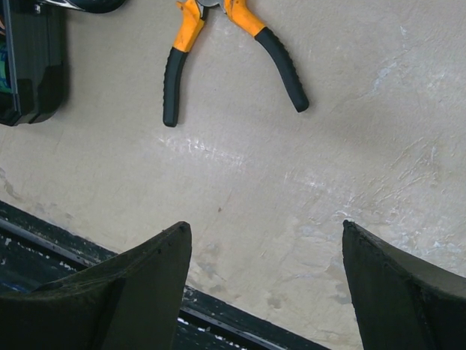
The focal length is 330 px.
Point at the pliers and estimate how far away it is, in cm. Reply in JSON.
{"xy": [194, 8], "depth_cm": 22.1}
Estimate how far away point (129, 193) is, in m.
0.298
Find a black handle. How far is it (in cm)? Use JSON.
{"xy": [267, 38], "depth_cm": 21.4}
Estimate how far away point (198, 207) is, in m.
0.284
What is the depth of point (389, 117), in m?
0.223
